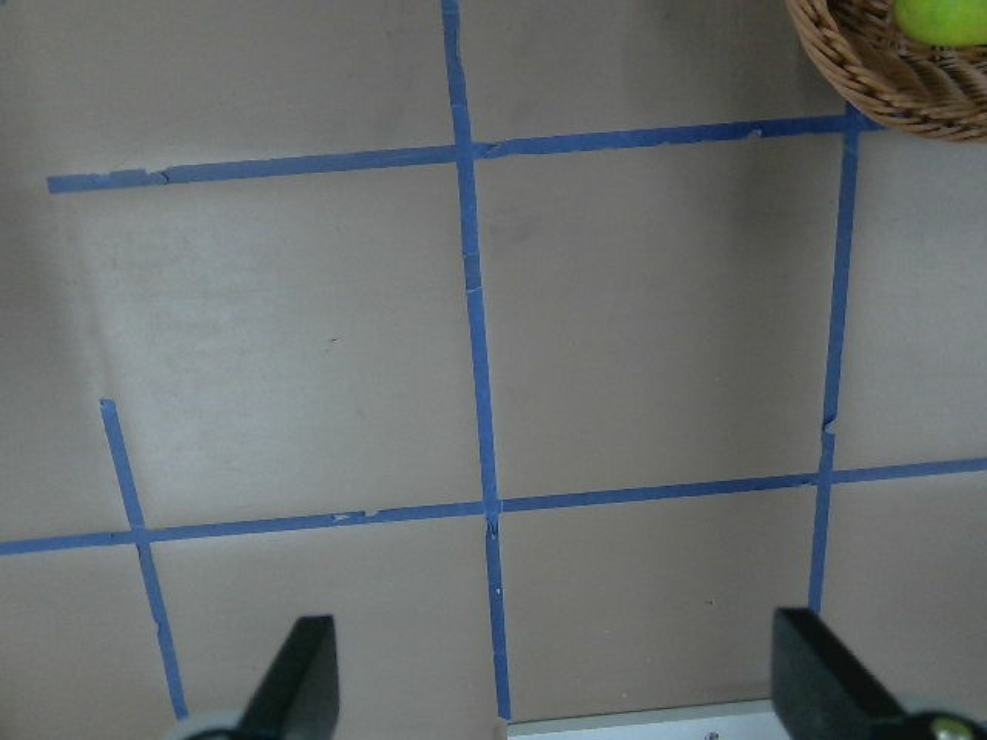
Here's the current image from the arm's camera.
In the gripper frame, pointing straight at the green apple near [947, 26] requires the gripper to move up.
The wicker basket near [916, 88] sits 37.0 cm from the gripper's fingertips.
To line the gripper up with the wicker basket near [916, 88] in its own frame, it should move 21.2 cm to the right and 18.2 cm up.
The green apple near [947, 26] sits 36.9 cm from the gripper's fingertips.
